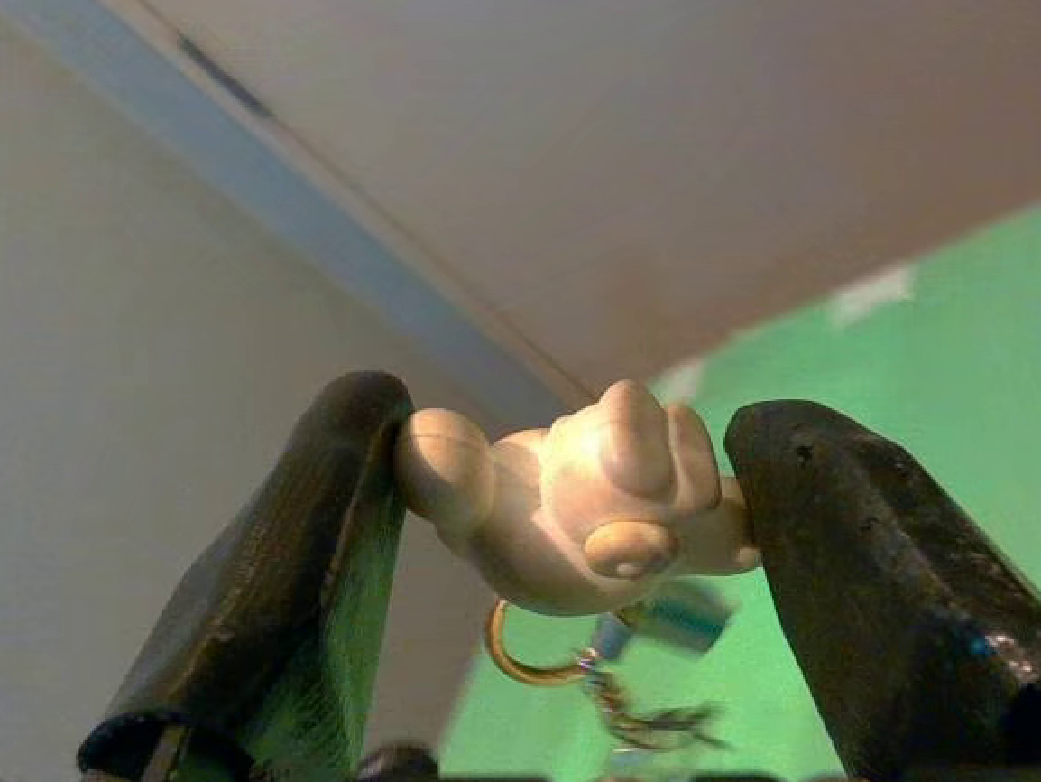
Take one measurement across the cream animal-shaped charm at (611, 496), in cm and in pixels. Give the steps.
Physical span ~ 4.1 cm
Edge pixels: (429, 522), (735, 480)
Span in the image = sqrt((735 - 429)**2 + (522 - 480)**2) = 309 px
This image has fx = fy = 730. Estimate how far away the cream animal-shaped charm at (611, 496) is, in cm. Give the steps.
Distance = focal length * physical span / span in the image = 730 * 4.1 / 309 = 9.7 cm
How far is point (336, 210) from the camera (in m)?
0.914
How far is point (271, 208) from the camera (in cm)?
92.7
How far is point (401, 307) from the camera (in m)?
0.975
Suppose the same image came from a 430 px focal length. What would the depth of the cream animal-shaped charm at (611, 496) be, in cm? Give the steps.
Distance = focal length * physical span / span in the image = 430 * 4.1 / 309 = 5.7 cm
